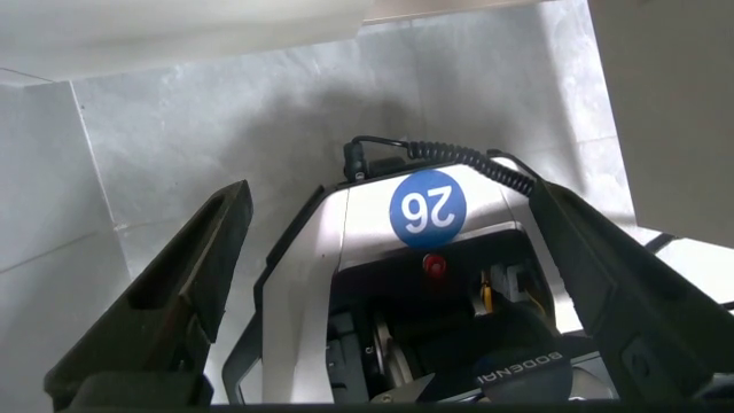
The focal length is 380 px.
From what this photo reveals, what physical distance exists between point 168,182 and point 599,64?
0.79 meters

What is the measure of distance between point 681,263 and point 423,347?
0.82m

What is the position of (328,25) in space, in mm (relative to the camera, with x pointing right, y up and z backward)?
(-40, 203, -409)

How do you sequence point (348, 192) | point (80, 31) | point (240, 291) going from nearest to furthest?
1. point (80, 31)
2. point (348, 192)
3. point (240, 291)

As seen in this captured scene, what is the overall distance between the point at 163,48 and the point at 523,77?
568 millimetres

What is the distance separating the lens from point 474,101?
0.66 m

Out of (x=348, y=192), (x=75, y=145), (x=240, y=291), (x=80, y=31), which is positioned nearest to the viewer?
(x=80, y=31)

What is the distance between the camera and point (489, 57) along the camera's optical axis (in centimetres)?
63.8

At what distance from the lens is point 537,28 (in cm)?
63.9

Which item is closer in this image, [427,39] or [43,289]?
[43,289]

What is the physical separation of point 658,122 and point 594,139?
19.1 cm

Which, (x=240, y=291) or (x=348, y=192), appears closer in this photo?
(x=348, y=192)

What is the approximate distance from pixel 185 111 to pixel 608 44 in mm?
684

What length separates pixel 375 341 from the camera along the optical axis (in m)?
0.53

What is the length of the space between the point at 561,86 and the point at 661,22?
0.19 metres

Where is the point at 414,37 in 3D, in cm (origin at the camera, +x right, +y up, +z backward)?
(8.0, 28.2, -60.4)

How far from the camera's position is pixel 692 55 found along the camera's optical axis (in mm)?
483

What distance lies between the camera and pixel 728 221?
48.7 cm

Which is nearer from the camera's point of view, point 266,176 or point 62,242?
point 62,242

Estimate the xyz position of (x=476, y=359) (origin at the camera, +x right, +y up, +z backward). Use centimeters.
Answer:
(10.0, -13.4, -33.6)

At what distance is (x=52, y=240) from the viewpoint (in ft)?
1.54

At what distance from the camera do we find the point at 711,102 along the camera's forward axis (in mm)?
478

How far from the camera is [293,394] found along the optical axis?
0.47 meters
